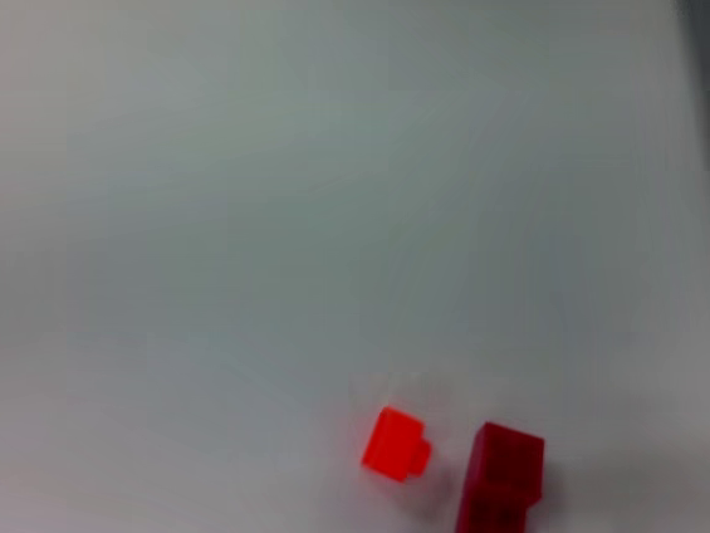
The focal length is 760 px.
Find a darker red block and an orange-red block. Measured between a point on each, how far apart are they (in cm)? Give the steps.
Darker red block: at (502, 479), depth ≈ 19.8 cm
Orange-red block: at (393, 445), depth ≈ 19.9 cm
Difference across the image ≈ 2.9 cm
Depth difference = 19.9 - 19.8 = 0.1 cm
Straight-line distance = √(difference across the image² + depth difference²) = √(2.9² + 0.1²) = 2.9 cm
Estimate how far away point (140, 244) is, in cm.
21.7
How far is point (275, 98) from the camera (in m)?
0.230
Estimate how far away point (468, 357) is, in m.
0.213
